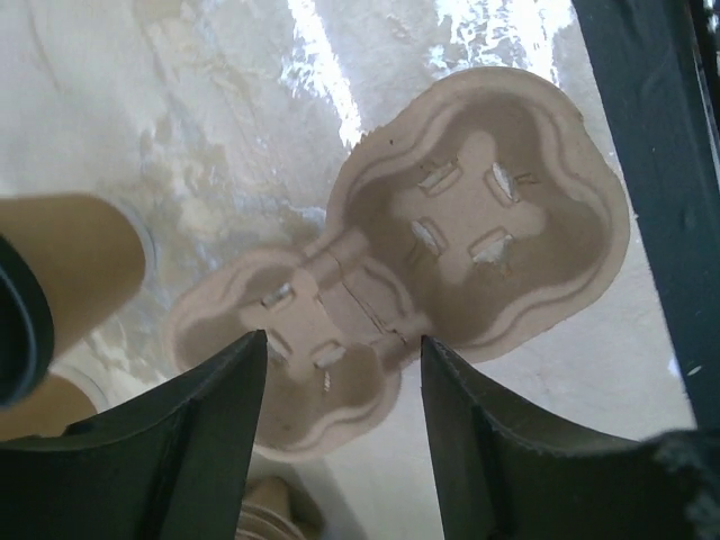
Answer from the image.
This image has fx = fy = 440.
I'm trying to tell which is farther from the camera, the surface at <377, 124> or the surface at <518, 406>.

Of the surface at <377, 124> and the surface at <518, 406>, the one with the larger depth is the surface at <377, 124>.

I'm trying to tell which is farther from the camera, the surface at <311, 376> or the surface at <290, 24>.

Of the surface at <311, 376> and the surface at <290, 24>, the one with the larger depth is the surface at <311, 376>.

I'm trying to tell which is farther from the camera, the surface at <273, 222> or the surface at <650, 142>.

Of the surface at <273, 222> and the surface at <650, 142>, the one with the larger depth is the surface at <273, 222>.

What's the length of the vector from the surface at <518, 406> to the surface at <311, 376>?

The segment joining the surface at <518, 406> and the surface at <311, 376> has a length of 0.178 m.

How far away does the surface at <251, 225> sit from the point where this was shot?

Along the camera's viewing axis, the surface at <251, 225> is 0.232 m out.

